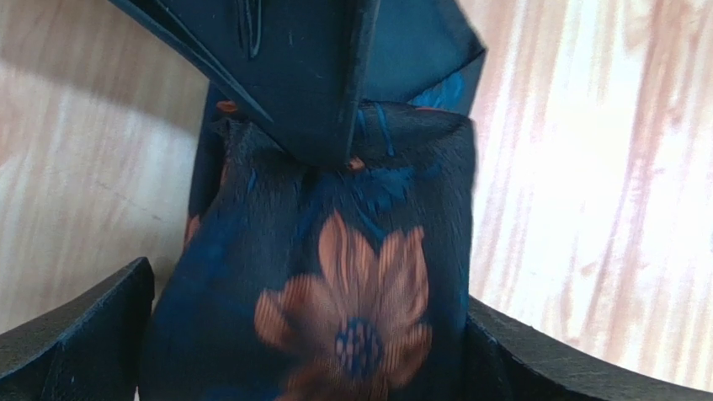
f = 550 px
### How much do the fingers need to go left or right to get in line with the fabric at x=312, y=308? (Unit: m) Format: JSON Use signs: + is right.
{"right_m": 0.007}

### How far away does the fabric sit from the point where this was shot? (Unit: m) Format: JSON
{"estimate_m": 0.102}

